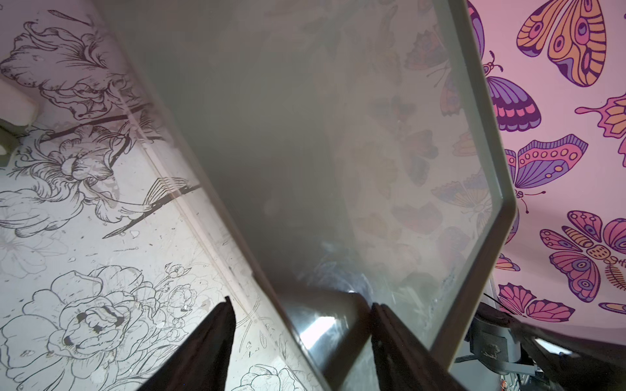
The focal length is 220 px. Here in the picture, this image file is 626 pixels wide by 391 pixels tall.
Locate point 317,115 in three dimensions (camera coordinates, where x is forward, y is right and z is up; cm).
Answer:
(7.8, 0.5, 2.6)

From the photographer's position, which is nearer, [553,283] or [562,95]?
[562,95]

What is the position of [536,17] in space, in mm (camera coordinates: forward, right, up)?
(433, 461, 322)

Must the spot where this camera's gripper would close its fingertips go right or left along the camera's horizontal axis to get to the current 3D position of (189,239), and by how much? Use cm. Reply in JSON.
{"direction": "left", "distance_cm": 12.4}

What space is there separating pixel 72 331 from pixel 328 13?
29.5 centimetres

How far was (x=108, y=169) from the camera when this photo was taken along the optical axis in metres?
0.209

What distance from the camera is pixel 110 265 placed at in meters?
0.206

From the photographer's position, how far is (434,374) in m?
0.062

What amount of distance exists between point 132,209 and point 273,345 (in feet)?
0.736

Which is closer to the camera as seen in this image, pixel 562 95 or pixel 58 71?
pixel 58 71

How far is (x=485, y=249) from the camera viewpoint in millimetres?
146

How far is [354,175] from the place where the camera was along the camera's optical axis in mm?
89

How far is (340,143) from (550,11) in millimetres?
640

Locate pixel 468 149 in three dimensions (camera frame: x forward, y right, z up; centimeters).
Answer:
(13.8, 10.4, 2.5)

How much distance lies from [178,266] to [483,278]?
0.264 m

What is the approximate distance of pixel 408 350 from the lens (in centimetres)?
7.2

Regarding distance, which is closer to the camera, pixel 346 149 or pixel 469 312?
pixel 346 149

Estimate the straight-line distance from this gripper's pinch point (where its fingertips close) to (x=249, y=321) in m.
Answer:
0.211

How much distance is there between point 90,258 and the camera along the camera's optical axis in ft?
0.653

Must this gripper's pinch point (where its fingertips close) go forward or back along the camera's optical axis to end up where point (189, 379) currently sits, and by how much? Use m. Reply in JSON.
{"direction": "back", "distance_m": 0.037}

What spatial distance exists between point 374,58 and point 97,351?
1.004ft

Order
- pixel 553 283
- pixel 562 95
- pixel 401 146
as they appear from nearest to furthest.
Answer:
pixel 401 146 < pixel 562 95 < pixel 553 283

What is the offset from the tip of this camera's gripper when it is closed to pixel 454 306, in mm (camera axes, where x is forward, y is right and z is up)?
(30, 87, -11)

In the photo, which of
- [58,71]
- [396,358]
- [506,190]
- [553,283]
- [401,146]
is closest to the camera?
[396,358]

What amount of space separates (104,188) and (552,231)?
836 millimetres

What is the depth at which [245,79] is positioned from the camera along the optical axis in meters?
0.062

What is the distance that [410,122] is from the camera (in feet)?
0.362
